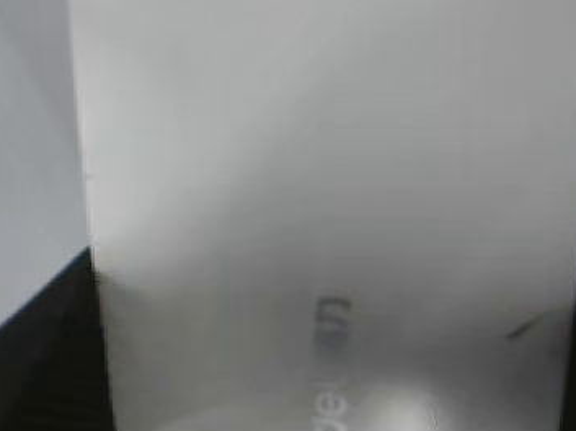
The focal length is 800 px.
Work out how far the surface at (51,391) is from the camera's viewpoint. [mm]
It's about 89 millimetres away.

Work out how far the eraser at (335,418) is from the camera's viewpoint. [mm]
It's about 109 millimetres away.

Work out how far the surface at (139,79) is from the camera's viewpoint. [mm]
It's about 95 millimetres away.

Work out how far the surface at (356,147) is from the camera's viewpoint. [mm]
It's about 93 millimetres away.

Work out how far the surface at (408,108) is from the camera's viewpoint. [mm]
It's about 91 millimetres away.

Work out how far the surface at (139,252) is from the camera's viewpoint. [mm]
It's about 103 millimetres away.

